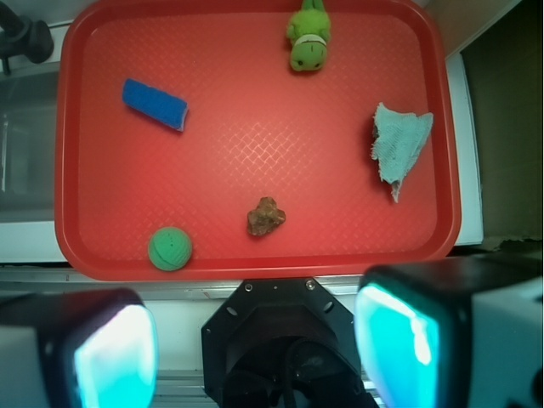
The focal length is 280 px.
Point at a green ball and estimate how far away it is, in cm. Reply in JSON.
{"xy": [171, 248], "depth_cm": 25.3}
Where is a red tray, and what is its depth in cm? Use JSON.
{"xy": [85, 255], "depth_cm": 27.2}
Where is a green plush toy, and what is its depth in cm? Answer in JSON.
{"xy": [308, 39], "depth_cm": 26.1}
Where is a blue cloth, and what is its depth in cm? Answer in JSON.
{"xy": [399, 145], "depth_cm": 25.6}
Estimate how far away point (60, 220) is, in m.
0.265
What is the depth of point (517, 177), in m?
0.254
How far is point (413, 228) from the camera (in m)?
0.287
